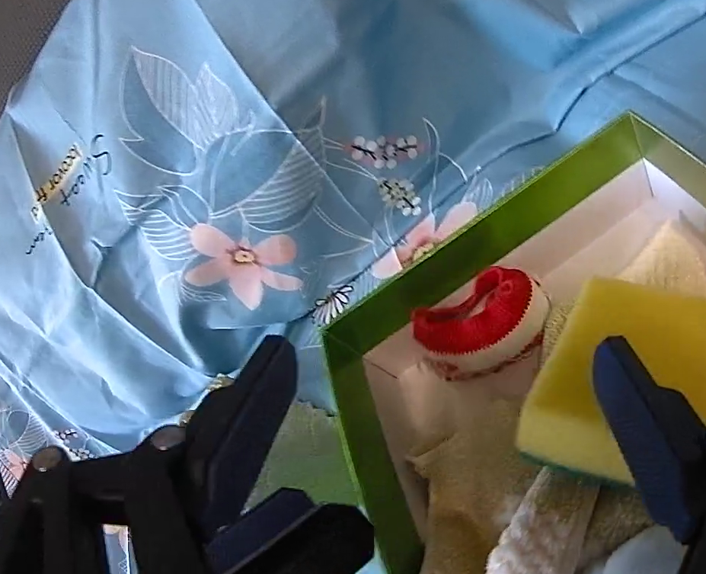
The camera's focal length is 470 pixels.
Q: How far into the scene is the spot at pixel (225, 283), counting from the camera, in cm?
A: 36.6 cm
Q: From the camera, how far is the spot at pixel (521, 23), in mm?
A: 281 mm
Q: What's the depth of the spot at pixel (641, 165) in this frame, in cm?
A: 21.0 cm
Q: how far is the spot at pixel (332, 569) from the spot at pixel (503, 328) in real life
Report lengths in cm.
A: 15.2 cm
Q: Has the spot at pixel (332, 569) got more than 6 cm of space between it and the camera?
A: Yes
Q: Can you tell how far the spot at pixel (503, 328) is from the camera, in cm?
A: 21.6 cm
